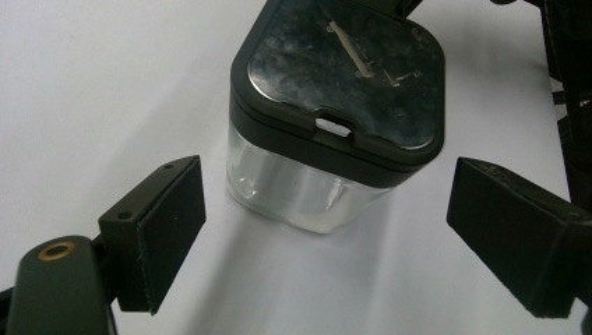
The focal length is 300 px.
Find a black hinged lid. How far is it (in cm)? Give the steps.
Pixel: (338, 78)
Edges: (238, 52), (442, 120)
Size in pixels = √((442 − 238)² + (120 − 52)²) = 215 px
Physical size ≈ 7.2 cm
Depth = focal length × physical size ÷ size in pixels = 300 × 7.2 ÷ 215 = 10.0 cm
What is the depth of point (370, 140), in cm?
9.4
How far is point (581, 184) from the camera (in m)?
0.28
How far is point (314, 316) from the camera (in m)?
0.14
